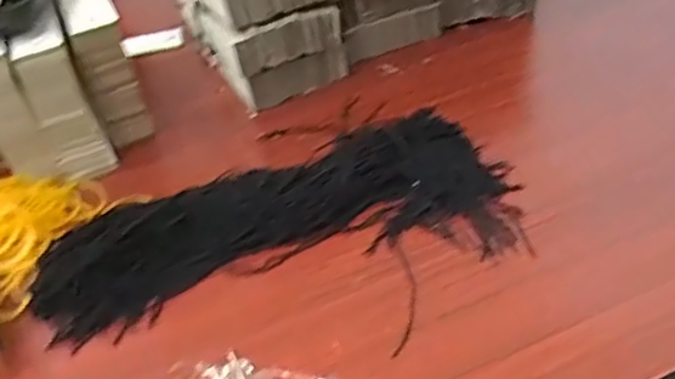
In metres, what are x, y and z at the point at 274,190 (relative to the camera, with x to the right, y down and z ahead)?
(-0.041, 0.000, 0.448)

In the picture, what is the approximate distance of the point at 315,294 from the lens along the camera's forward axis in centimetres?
40.5

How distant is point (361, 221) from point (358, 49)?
8.07 inches

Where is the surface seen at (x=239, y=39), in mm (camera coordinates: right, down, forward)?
(-74, -113, 517)

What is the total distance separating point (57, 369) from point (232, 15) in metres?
0.273

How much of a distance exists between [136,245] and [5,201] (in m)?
0.122

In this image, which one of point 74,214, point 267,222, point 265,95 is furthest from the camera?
point 265,95

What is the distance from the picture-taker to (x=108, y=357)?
1.284ft

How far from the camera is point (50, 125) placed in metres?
0.487

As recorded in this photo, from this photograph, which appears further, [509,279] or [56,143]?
[56,143]

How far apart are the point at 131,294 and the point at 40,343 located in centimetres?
5.8

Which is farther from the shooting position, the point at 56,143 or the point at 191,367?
the point at 56,143

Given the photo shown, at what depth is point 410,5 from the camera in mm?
596

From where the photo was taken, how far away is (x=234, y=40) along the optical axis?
0.519 meters

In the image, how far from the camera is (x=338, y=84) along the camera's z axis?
22.69 inches

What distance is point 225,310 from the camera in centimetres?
40.5

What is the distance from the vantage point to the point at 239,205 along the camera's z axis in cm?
44.1

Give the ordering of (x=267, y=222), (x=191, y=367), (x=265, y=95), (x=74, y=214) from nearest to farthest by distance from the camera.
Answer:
(x=191, y=367) → (x=267, y=222) → (x=74, y=214) → (x=265, y=95)

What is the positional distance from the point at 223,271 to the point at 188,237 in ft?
0.104

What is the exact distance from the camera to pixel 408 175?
0.455 m

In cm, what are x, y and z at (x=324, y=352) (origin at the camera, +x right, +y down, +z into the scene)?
(-0.7, 9.0, 37.5)

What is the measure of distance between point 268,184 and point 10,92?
0.188m

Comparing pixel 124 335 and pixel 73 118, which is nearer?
pixel 124 335
